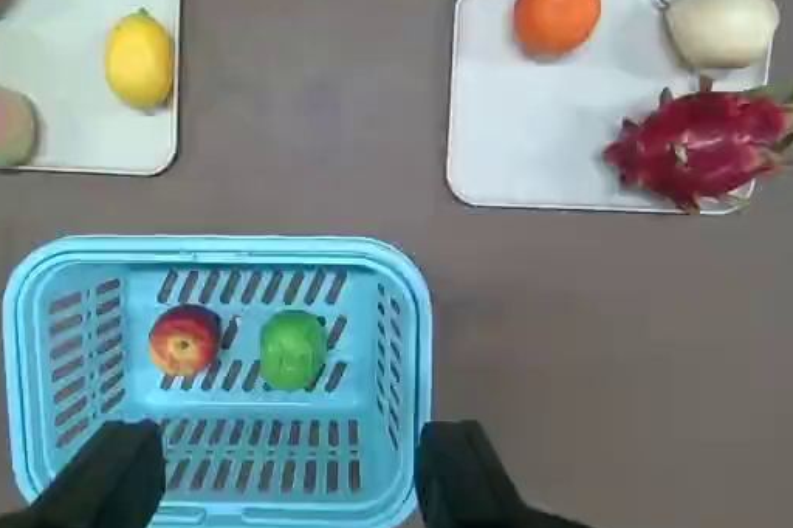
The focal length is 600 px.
**Question:** Tapping the blue basket at (217, 513) on its left edge sends it which way, toward the centre or away from the centre of the image?
**Answer:** toward the centre

**Question:** If a camera's view just spans the green apple at (291, 346), would the blue basket at (217, 513) at that same distance fit inside it too?
**Answer:** no

**Question:** To group a napkin with the red apple at (185, 339), which side of the photo, right or left, should it be placed on?
**Answer:** left

